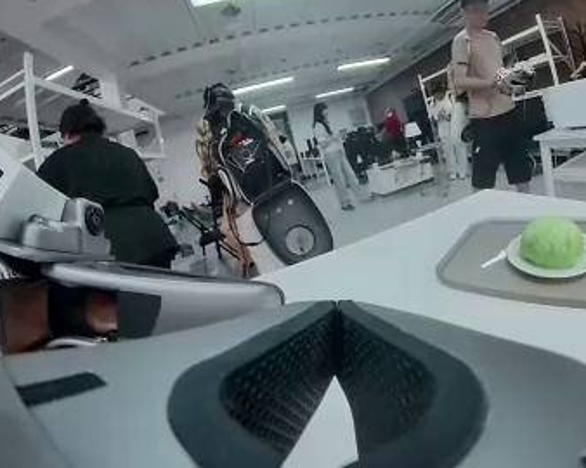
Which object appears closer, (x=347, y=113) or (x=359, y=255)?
(x=359, y=255)

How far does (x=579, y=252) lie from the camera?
9.67 inches

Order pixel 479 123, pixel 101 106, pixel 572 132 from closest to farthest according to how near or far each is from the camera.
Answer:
pixel 572 132 < pixel 479 123 < pixel 101 106

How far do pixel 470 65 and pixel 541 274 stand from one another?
1.838m

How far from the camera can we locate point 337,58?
4449 mm

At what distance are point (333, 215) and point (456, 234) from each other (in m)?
3.267

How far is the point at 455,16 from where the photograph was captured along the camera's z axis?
278.0 centimetres

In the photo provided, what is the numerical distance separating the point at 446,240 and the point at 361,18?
4196mm

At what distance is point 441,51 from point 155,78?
5.427 m

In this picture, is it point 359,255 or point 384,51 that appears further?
point 384,51

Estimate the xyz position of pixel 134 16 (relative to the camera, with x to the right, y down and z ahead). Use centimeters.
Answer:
(-179.7, -212.1, 200.4)

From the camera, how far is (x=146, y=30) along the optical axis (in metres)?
2.327

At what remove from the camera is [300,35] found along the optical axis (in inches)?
130.78

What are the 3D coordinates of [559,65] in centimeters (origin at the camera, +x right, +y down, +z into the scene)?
(349.0, -206.1, 187.7)

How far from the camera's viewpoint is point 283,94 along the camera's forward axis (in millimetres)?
4782

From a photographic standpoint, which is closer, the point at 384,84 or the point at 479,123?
the point at 479,123

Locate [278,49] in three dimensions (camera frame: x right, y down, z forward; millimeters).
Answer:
(-358, -3092, 3778)

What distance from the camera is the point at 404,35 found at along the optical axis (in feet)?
12.184

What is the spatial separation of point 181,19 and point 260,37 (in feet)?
4.120

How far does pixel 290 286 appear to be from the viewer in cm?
56.3

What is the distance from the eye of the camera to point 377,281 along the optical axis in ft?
1.553

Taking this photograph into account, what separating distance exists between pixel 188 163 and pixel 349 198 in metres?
3.583

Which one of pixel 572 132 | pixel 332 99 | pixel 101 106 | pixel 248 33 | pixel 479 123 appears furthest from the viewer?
pixel 332 99
